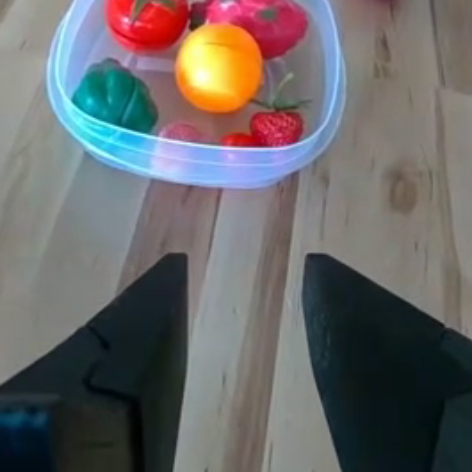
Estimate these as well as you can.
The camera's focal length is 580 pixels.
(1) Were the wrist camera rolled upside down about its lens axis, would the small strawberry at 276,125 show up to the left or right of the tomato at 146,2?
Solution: left
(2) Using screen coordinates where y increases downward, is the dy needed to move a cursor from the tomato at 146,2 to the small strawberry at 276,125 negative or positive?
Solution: positive
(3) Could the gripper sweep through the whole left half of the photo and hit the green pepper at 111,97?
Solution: yes
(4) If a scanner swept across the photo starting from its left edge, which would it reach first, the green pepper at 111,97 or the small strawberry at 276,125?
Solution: the green pepper
